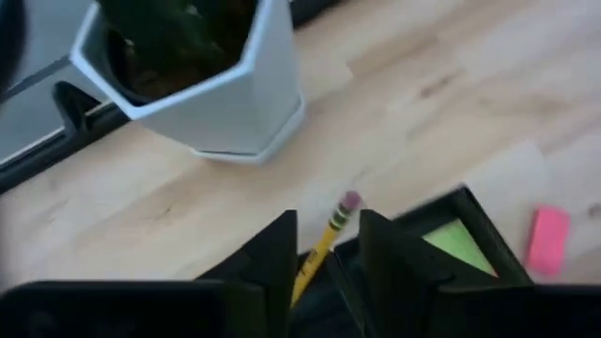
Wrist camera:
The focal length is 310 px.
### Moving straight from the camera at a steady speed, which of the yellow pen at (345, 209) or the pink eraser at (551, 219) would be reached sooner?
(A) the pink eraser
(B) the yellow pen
B

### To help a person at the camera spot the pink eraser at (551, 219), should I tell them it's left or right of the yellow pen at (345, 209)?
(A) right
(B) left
A

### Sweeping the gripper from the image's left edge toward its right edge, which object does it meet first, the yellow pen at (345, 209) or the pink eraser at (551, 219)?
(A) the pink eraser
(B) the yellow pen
B

